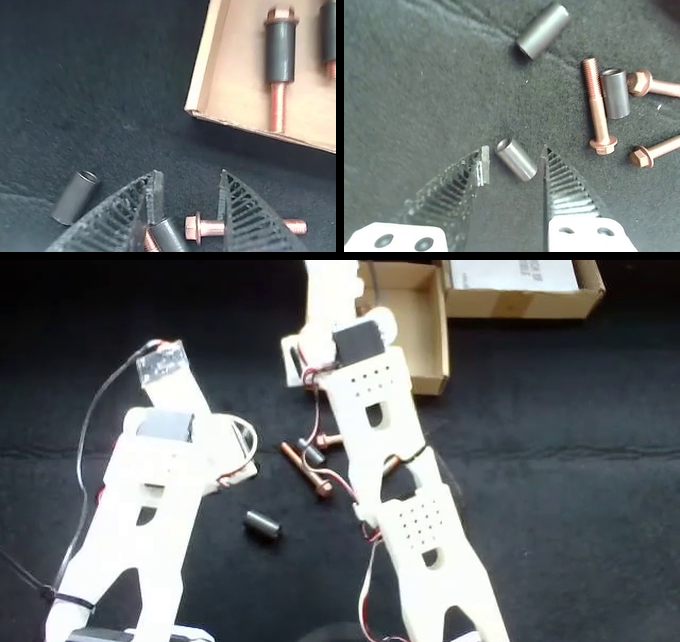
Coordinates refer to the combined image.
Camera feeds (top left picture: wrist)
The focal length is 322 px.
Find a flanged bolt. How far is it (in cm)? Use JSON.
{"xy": [204, 227], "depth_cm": 20.3}
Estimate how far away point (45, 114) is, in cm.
23.2
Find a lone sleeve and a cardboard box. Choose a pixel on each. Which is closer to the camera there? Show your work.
Lone sleeve: pixel (75, 197), depth ≈ 20.7 cm
Cardboard box: pixel (206, 59), depth ≈ 17.1 cm
Comparison: 17.1 < 20.7
Answer: cardboard box
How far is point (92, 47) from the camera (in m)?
0.229
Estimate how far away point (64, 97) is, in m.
0.231
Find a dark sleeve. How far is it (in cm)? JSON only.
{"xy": [174, 245], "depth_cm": 20.1}
